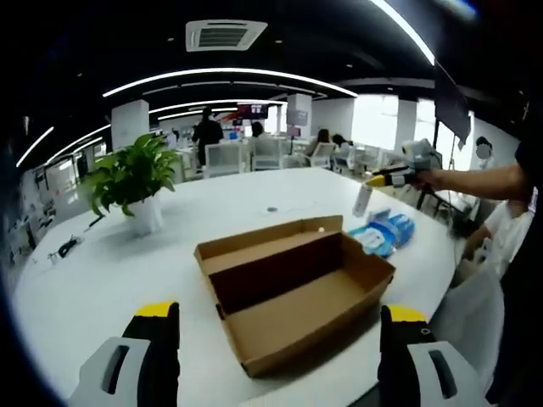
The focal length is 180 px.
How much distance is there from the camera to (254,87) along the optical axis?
4400 millimetres

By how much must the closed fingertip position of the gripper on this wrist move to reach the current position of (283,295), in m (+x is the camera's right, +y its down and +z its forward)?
(0.009, 0.093, 0.210)

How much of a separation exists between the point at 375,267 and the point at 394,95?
17.038 ft

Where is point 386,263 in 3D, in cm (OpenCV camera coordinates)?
(19.8, 7.6, 29.1)

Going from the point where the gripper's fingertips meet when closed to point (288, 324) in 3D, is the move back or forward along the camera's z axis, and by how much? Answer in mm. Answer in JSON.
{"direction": "forward", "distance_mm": 153}

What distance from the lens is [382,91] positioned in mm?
3288

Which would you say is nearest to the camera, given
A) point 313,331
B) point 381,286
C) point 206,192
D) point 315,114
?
point 313,331

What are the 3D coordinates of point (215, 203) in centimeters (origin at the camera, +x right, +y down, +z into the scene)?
(-26.7, -7.6, 69.7)

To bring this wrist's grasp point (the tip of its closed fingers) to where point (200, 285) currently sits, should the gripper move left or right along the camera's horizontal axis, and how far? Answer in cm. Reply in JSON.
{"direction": "left", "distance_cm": 16.9}

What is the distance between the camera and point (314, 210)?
0.671 m

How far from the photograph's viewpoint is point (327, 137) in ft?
9.232

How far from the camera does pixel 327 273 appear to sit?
390mm

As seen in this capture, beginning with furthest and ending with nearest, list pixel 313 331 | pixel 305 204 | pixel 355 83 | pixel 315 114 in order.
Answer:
pixel 315 114, pixel 355 83, pixel 305 204, pixel 313 331

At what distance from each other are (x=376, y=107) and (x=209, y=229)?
535.5cm

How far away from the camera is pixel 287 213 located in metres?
0.646

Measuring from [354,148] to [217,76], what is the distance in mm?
3949

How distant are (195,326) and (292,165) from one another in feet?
11.017

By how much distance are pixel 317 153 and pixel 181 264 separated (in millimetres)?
2928

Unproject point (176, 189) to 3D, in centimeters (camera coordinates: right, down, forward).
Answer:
(-57.1, -18.2, 86.3)

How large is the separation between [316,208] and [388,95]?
499.5cm

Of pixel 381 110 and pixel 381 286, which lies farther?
pixel 381 110

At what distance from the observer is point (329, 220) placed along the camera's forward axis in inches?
16.95

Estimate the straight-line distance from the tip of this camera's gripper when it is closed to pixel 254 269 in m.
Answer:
0.189

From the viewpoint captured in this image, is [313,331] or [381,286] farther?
[381,286]

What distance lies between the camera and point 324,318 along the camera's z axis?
287mm

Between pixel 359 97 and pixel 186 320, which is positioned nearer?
pixel 186 320

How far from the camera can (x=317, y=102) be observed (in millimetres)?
5289
